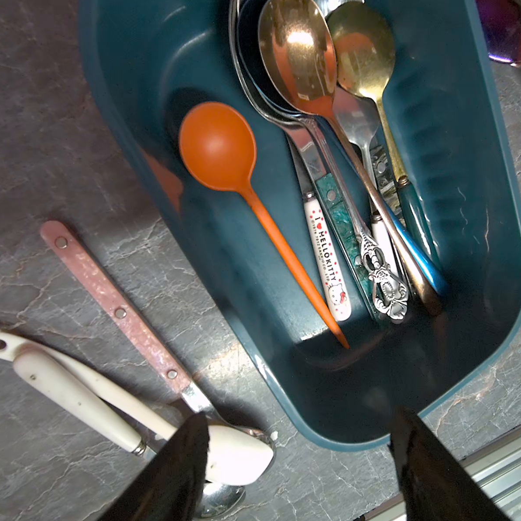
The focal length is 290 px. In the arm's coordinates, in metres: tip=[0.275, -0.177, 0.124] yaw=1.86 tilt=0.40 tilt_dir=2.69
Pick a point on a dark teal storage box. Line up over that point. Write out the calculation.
Dark teal storage box: at (155, 48)
Where the gripper would land: (273, 354)
Error right in the image ≈ -0.048 m
Error up in the image ≈ 0.136 m
Image right, in the arm's axes = (cos(yaw), sin(yaw)) = (cos(1.86), sin(1.86)) = (-0.285, 0.958)
Image up, in the arm's axes = (-sin(yaw), cos(yaw)) = (-0.958, -0.285)
Move = error right × image right + error up × image up = -0.048 × (-0.285, 0.958) + 0.136 × (-0.958, -0.285) = (-0.117, -0.085) m
Target = tip + move = (0.275, -0.177) + (-0.117, -0.085) = (0.158, -0.262) m
Distance to move = √((-0.117)² + (-0.085)²) = 0.145 m
Lined up to begin with (within 0.02 m)? 0.145 ≥ 0.02, so no
